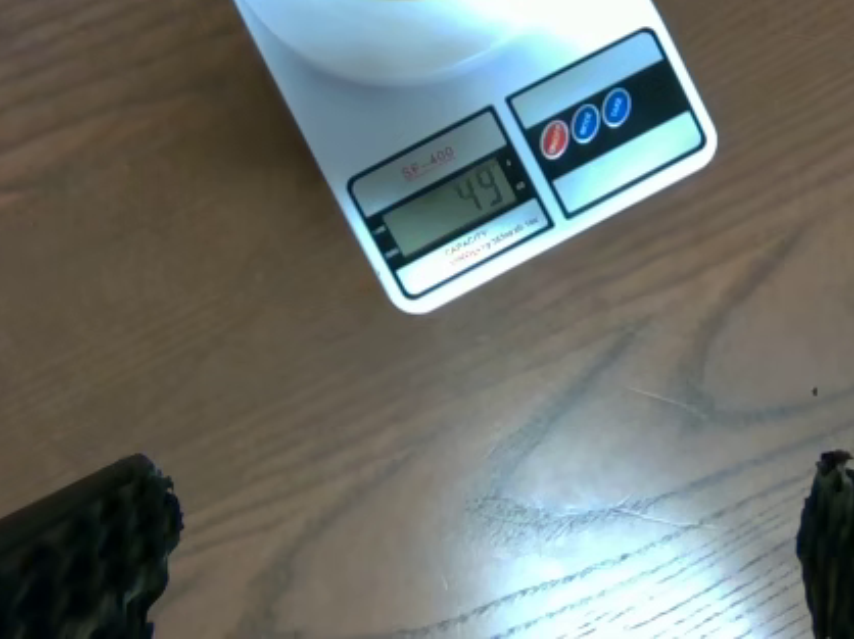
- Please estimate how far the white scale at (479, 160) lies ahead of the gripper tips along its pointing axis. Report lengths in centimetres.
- 19.1cm.
